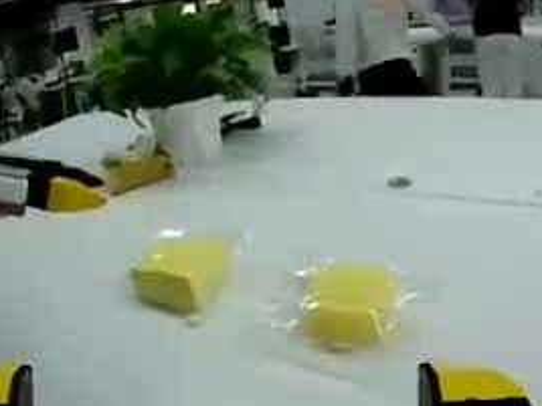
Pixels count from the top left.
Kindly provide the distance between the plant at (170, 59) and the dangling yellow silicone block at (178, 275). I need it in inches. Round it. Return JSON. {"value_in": 19}
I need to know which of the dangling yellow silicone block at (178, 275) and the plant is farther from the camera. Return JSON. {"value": "plant"}
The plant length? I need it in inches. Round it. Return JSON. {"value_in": 14}
